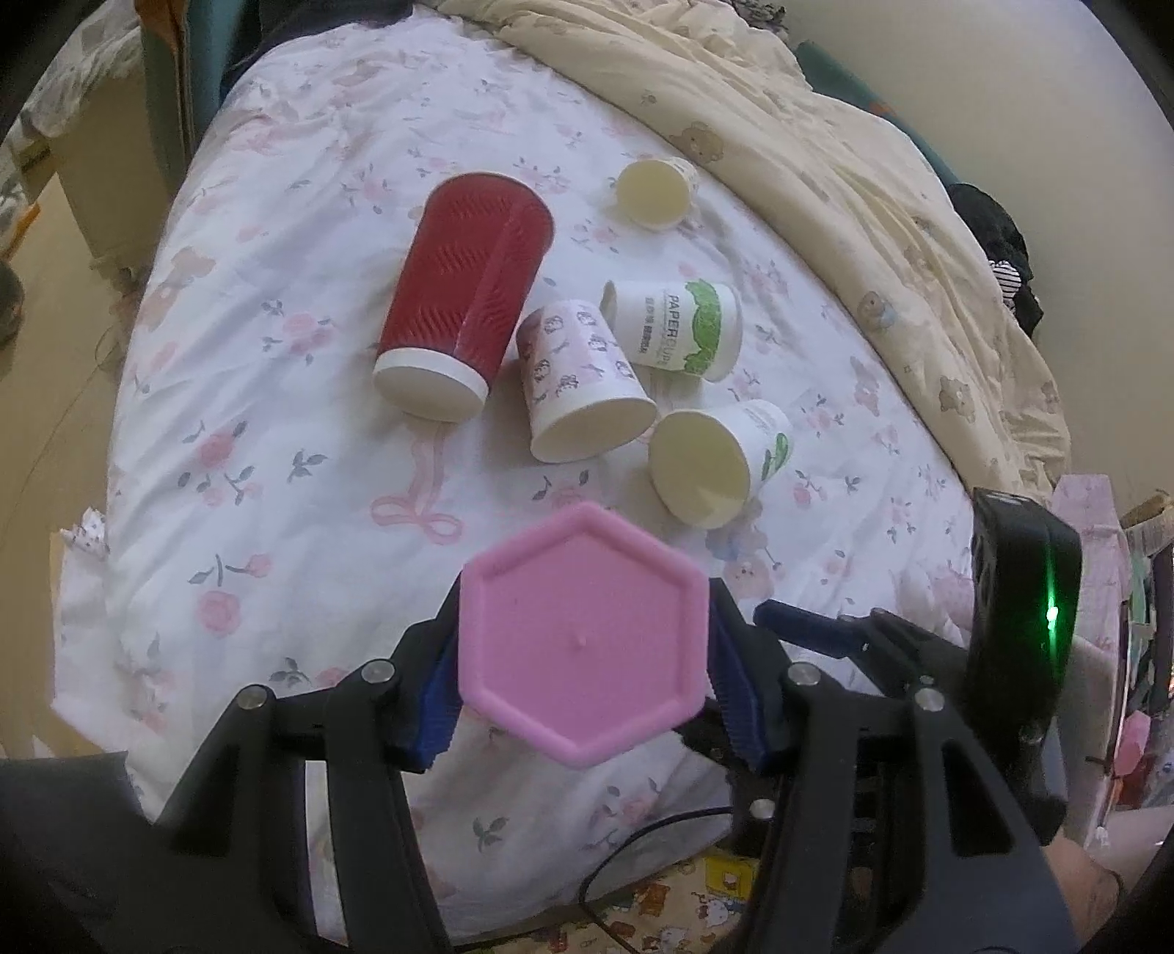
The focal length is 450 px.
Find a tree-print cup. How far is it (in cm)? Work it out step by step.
Location: (715, 463)
Endpoints: (714, 406), (728, 523)
Size in pixels = sqrt((728 - 714)**2 + (523 - 406)**2) = 118 px
True size ~ 6.5 cm
Distance from the camera = focal length * true size / size in pixels = 450 * 6.5 / 118 = 24.8 cm
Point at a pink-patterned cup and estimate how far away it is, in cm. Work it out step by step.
Location: (580, 381)
Endpoints: (523, 387), (634, 373)
Size in pixels = sqrt((634 - 523)**2 + (387 - 373)**2) = 112 px
True size ~ 5.7 cm
Distance from the camera = focal length * true size / size in pixels = 450 * 5.7 / 112 = 22.9 cm
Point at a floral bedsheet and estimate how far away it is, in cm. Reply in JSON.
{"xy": [293, 455], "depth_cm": 19.3}
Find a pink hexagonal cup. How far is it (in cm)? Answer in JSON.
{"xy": [582, 635], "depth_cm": 8.3}
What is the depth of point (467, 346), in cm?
19.7
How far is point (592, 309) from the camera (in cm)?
23.9
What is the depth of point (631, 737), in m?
0.077
